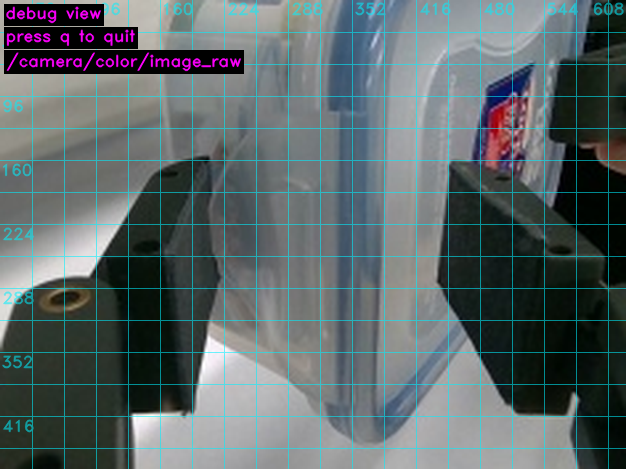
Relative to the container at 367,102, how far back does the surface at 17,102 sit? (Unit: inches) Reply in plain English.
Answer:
The depth of the surface at 17,102 exceeds that of the container at 367,102 by 7.4 inches.
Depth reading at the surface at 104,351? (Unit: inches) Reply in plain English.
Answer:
The distance between the lens and the surface at 104,351 is 2.5 inches.
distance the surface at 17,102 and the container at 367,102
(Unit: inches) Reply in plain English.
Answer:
The Euclidean distance from the surface at 17,102 to the container at 367,102 measures 9.9 inches.
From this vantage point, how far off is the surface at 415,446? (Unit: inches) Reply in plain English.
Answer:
From the lens, the surface at 415,446 is about 11.7 inches away.
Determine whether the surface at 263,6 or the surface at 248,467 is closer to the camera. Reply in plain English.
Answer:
Between the surface at 263,6 and the surface at 248,467, the lens is nearest to the surface at 263,6.
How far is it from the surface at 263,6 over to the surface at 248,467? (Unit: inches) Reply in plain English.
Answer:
In the real scene, the surface at 263,6 and the surface at 248,467 are separated by 8.0 inches, point to point.
